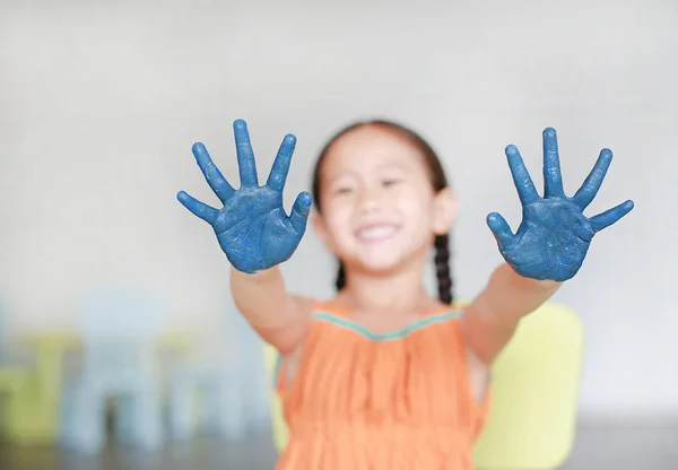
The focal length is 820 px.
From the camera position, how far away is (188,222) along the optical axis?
389cm

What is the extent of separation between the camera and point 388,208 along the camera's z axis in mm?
1033

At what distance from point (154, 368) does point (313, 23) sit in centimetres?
177

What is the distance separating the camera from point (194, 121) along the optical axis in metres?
3.86

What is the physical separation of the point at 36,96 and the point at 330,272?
161cm

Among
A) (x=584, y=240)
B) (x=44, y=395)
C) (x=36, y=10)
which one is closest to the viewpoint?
(x=584, y=240)

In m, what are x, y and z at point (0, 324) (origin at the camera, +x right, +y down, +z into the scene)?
(-1.55, 0.41, 3.76)

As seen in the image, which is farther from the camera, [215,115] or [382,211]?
[215,115]

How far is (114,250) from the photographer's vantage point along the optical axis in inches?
152

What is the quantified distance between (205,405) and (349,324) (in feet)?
8.27

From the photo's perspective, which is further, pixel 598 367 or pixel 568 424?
pixel 598 367

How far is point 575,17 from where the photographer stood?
12.8 ft

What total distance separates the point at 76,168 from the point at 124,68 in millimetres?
529

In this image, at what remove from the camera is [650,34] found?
12.7 ft

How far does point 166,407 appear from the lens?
3.64 meters

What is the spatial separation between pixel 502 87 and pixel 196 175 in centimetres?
150

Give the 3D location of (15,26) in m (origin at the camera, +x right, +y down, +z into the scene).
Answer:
(-1.53, -0.98, 3.88)

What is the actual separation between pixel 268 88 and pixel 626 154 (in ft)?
5.57

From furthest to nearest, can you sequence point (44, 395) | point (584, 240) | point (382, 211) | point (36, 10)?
point (36, 10) → point (44, 395) → point (382, 211) → point (584, 240)

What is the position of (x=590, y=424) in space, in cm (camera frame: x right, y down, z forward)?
(106, 80, 348)

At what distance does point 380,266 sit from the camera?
3.39 feet

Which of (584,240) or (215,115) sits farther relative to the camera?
(215,115)

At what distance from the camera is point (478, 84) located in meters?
3.91
